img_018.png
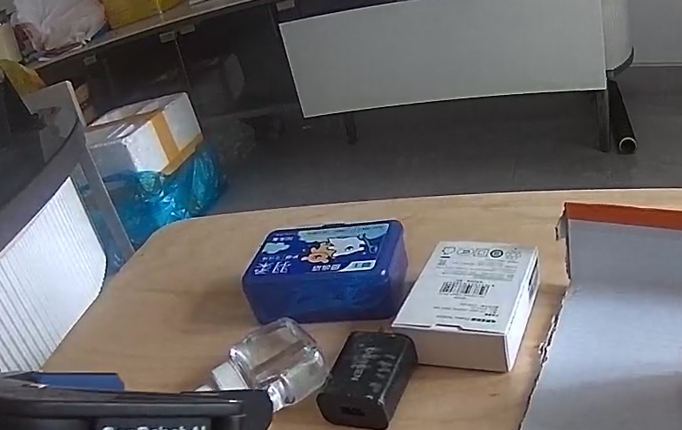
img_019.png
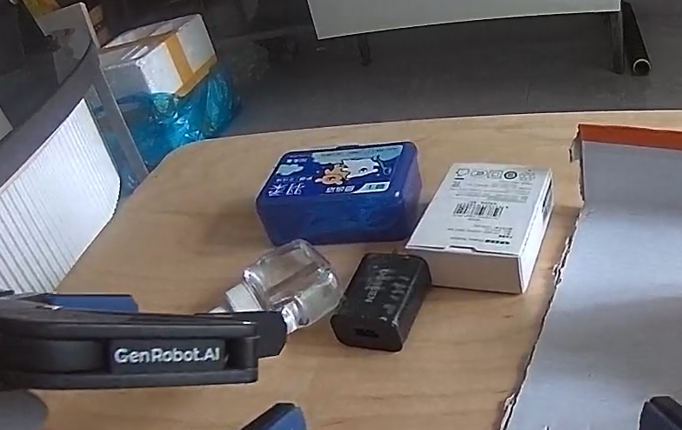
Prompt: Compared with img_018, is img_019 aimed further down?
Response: yes

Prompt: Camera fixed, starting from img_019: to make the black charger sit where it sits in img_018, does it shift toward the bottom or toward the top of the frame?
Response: toward the bottom

